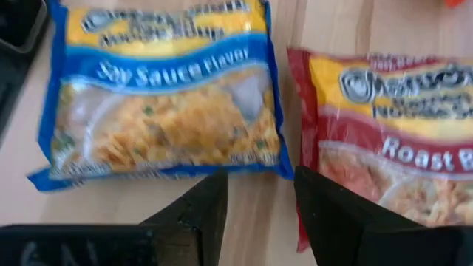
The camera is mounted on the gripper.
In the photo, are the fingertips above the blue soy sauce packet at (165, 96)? no
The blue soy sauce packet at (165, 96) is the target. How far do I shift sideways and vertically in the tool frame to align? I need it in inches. 1.8 in to the left, 1.3 in up
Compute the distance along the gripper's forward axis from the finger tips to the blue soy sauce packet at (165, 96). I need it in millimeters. 20 mm
